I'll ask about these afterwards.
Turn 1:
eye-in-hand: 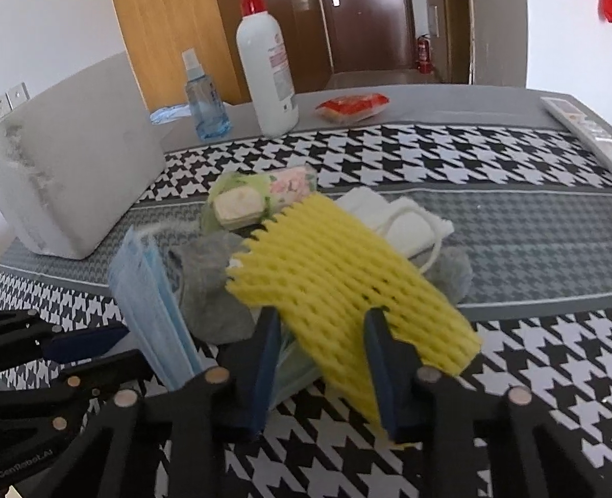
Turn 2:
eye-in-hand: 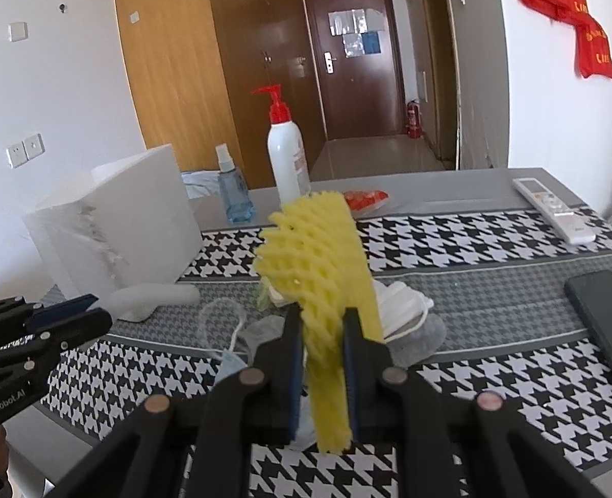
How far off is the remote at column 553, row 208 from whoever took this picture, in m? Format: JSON {"result_m": 0.320}
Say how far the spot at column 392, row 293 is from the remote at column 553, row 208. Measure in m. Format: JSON {"result_m": 0.275}
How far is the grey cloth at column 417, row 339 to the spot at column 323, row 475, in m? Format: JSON {"result_m": 0.123}
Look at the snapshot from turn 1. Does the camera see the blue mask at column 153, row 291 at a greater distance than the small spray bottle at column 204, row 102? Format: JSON {"result": false}
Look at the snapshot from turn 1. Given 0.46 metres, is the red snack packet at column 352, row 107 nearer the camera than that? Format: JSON {"result": true}
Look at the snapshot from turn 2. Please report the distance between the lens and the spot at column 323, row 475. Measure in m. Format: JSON {"result_m": 0.162}
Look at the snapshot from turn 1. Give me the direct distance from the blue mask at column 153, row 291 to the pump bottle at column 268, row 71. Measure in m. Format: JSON {"result_m": 0.259}
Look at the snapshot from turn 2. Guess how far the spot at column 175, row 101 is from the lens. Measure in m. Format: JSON {"result_m": 1.353}
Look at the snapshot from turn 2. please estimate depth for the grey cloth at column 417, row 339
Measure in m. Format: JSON {"result_m": 0.224}
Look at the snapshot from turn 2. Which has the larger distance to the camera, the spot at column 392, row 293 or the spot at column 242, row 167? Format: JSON {"result": "spot at column 242, row 167"}
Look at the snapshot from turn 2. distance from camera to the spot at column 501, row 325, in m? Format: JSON {"result_m": 0.227}
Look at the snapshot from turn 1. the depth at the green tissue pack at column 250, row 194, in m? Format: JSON {"result_m": 0.206}
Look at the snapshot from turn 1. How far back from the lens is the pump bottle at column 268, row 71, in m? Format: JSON {"result_m": 0.289}
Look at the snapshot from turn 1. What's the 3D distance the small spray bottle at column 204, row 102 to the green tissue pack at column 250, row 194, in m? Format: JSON {"result_m": 0.230}
